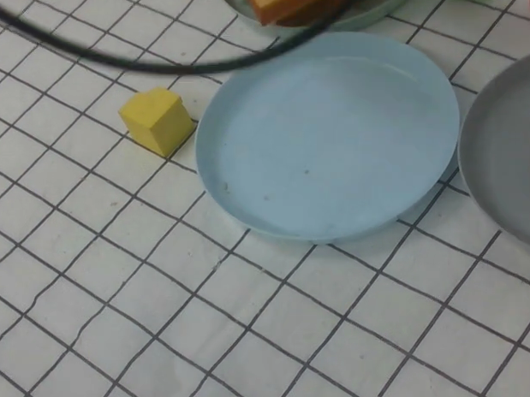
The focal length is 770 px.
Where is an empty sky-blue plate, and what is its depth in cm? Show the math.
Position in the image: (330, 137)
Edges: (209, 195), (451, 87)
Size in the image = √((451 - 209)² + (195 - 87)²) = 265 px
Actual size ≈ 18.4 cm
Depth = focal length · actual size / size in the image = 770 · 18.4 / 265 = 53.5 cm
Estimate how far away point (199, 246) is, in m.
0.54
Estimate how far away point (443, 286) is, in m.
0.48
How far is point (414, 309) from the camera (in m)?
0.48
